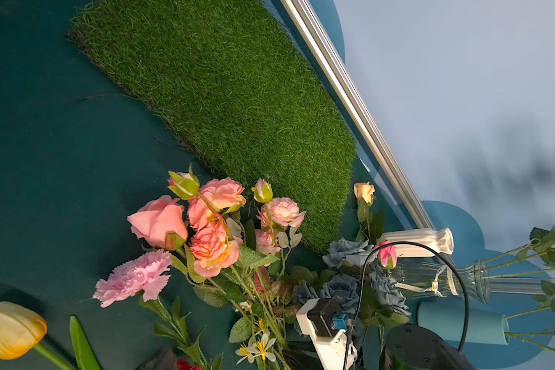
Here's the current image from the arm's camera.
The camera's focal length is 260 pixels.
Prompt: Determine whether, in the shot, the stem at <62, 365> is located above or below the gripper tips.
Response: below

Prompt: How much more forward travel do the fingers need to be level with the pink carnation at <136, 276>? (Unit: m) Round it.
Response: about 0.12 m

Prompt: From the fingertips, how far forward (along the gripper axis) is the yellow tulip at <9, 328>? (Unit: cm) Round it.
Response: about 8 cm

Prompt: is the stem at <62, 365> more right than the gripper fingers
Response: no

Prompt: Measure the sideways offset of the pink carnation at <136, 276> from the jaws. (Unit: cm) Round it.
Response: left by 16 cm

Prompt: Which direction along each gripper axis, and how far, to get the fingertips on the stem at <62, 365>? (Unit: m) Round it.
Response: left by 0.22 m, down by 0.14 m, forward by 0.08 m

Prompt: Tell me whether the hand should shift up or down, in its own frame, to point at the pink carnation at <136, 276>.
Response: down

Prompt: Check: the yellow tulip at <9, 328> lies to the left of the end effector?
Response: yes

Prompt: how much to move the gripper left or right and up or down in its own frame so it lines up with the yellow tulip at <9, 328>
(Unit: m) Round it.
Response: left by 0.23 m, down by 0.09 m

